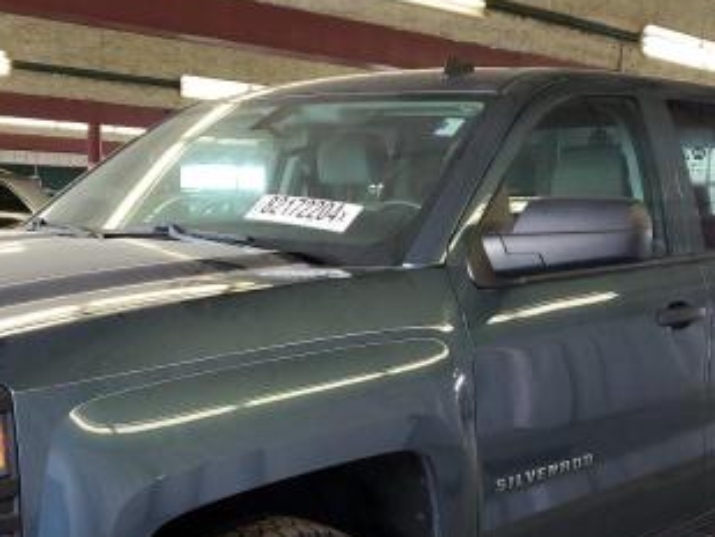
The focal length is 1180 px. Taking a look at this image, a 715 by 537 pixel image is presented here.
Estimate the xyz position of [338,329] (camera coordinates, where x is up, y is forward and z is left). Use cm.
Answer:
(-12, 237, 4)

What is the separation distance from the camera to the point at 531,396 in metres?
2.78

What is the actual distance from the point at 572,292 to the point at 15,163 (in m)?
29.1

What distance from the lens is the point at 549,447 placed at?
2.84 m

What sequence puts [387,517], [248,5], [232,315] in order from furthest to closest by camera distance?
[248,5], [387,517], [232,315]

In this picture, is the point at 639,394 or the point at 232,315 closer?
the point at 232,315

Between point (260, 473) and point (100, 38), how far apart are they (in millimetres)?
12724

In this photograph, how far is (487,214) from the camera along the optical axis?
283 cm

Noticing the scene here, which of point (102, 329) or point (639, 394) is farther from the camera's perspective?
point (639, 394)

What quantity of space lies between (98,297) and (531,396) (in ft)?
3.62

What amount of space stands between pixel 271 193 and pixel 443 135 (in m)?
0.46

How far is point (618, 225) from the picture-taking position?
294 cm

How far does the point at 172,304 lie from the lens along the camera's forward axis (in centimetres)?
215

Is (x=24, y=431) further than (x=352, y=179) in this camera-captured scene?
No

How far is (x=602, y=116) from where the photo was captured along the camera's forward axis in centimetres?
344

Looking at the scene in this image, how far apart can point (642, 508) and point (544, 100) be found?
1.13 meters

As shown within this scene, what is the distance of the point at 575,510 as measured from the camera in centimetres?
296

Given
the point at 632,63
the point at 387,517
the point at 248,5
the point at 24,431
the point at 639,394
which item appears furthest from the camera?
the point at 632,63

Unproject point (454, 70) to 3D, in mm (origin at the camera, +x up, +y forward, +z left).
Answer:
(540, 3345, -264)

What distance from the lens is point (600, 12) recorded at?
1216cm

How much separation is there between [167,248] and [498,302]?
2.55 ft

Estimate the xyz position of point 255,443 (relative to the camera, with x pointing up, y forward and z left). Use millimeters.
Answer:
(-318, 2128, 186)

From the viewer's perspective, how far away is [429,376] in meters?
2.51
